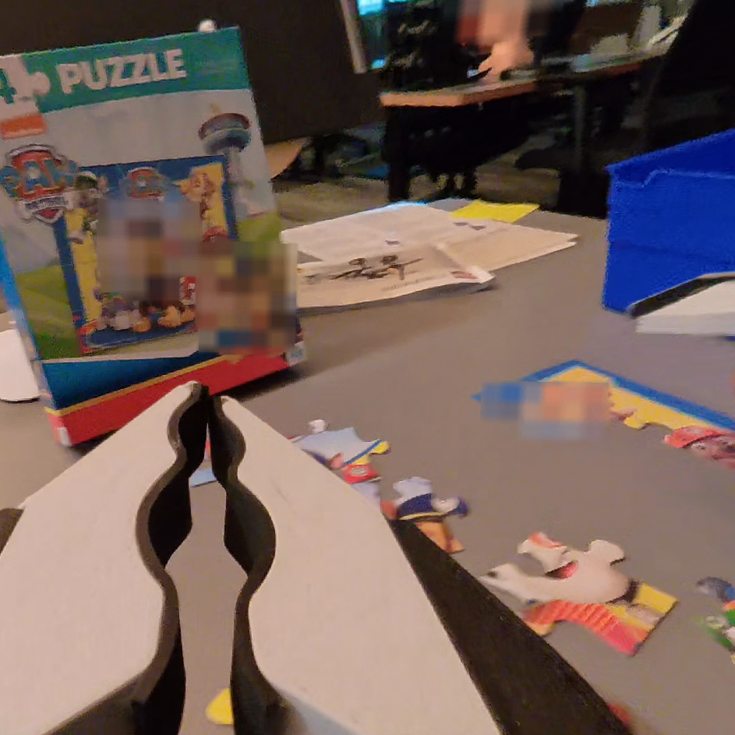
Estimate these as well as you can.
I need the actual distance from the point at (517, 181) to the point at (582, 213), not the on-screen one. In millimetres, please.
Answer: It's about 1585mm.
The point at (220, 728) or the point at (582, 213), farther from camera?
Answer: The point at (582, 213) is the more distant one.
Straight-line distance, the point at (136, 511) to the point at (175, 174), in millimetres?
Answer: 341mm or so.
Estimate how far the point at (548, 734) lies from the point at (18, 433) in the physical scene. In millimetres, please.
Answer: Somewhere around 408mm.
